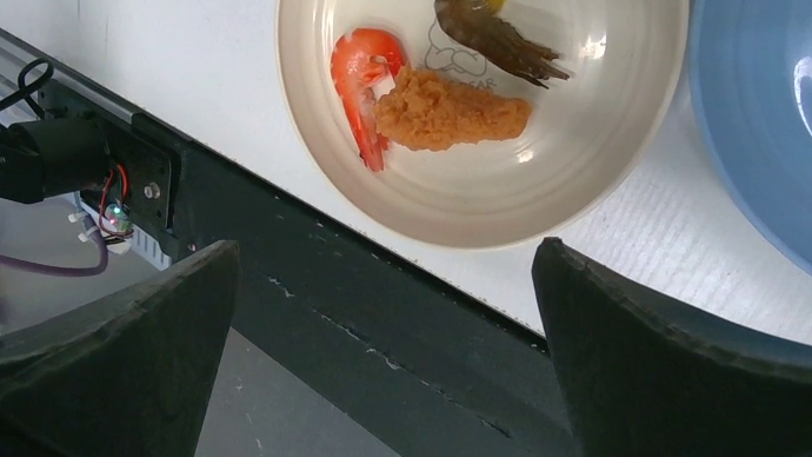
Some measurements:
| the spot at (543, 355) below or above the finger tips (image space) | Below |
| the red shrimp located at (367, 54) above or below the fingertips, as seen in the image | Above |
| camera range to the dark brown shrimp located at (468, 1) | 23.4 cm |
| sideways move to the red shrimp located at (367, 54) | Left 1.1 cm |
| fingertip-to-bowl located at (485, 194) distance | 11.9 cm |
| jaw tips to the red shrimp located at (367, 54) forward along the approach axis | 14.4 cm |
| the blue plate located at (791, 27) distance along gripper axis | 7.6 cm |
